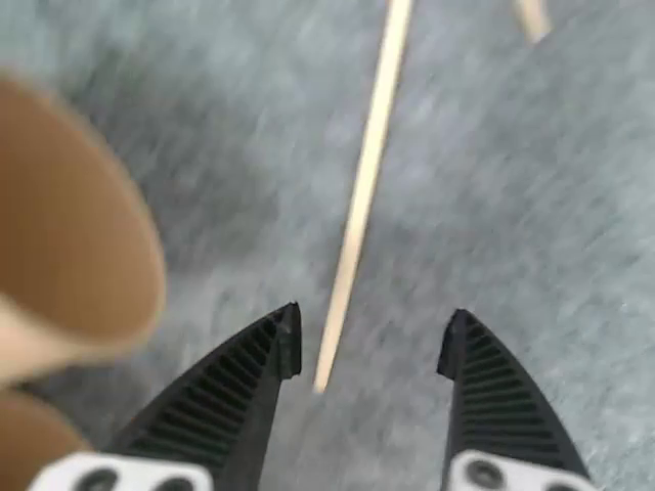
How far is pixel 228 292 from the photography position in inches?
6.11

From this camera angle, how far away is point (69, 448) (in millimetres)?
158

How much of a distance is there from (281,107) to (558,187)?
0.11m

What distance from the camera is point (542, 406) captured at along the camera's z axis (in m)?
0.09

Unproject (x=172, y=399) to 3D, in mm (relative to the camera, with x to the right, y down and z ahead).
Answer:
(-29, 31, 90)

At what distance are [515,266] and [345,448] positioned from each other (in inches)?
3.79

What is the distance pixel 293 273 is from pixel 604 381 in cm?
14.8

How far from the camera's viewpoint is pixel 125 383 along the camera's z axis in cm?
15.7

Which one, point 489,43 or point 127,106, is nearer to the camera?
point 127,106

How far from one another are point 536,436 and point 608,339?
139 mm

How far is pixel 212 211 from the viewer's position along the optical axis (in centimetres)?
14.7

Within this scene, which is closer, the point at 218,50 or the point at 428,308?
the point at 218,50

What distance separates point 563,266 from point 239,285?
0.12 m

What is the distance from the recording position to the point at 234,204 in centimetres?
14.8

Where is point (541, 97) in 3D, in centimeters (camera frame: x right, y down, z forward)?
(7.7, -5.0, 16.3)

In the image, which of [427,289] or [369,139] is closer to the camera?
[369,139]

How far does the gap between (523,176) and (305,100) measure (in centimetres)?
8.4

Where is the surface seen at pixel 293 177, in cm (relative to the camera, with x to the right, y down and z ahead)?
(-0.9, -2.0, 15.0)

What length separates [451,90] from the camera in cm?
15.6

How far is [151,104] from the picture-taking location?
13.5 centimetres

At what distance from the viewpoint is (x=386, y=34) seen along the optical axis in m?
0.14
